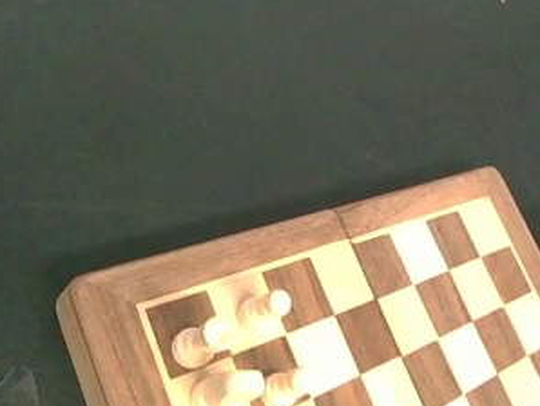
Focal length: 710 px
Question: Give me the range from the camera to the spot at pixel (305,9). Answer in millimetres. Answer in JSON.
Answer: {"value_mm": 461}

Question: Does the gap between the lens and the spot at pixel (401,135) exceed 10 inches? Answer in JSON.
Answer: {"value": true}

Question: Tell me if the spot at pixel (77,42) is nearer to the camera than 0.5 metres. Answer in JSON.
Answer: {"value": true}

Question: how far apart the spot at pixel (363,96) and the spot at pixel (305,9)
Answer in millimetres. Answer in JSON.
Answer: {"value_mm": 69}

